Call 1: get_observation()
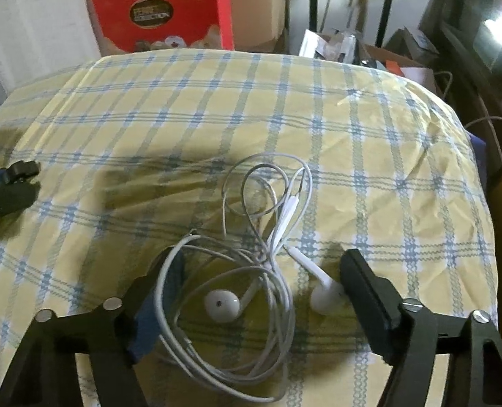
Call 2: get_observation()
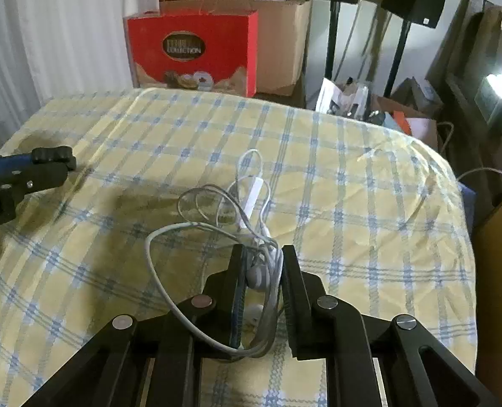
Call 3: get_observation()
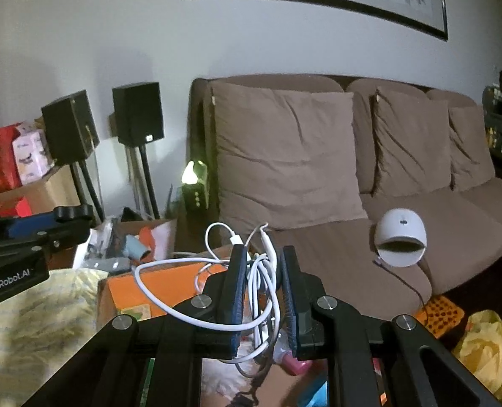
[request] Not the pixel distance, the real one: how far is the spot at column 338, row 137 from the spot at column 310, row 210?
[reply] 30.4 cm
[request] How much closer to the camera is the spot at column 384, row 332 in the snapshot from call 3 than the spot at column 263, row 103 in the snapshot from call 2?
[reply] 22.8 cm
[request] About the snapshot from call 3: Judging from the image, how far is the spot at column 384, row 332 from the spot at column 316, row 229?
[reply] 80.1 cm
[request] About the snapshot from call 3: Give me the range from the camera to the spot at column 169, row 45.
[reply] 89.9 cm
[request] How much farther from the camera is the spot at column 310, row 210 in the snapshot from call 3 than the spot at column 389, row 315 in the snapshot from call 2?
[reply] 71.3 cm
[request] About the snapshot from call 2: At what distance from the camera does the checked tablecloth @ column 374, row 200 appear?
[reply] 20.7 cm
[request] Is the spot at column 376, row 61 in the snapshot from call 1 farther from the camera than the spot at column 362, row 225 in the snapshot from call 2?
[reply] yes
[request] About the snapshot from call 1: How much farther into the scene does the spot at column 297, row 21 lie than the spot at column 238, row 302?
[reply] 61.5 cm
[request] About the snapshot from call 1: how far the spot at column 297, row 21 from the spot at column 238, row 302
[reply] 92.1 cm
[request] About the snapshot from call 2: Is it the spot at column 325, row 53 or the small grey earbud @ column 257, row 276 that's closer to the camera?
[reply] the small grey earbud @ column 257, row 276
